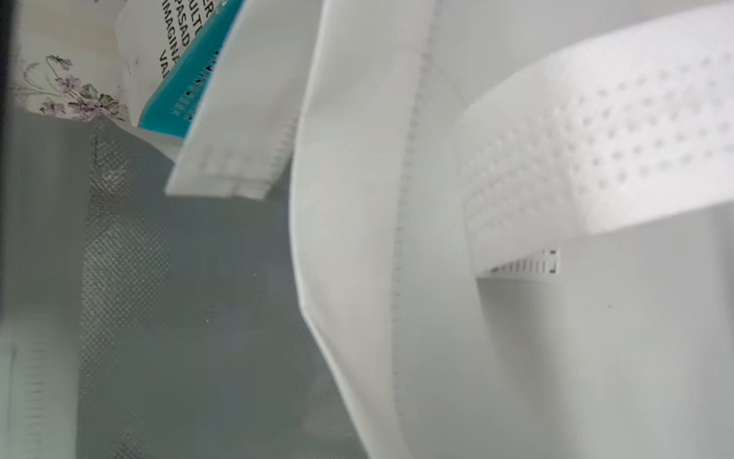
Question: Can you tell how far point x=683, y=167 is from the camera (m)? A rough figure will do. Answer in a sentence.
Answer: It's 0.06 meters away.

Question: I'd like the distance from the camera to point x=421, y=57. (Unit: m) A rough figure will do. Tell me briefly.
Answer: 0.09 meters, roughly.

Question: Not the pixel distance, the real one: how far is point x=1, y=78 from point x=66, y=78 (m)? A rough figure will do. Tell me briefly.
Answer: Around 0.67 meters, point to point.

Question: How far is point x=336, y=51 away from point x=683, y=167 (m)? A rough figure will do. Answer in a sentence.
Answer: I get 0.05 meters.

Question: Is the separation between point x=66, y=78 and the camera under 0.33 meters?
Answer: No

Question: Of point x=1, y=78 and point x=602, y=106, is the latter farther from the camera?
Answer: No

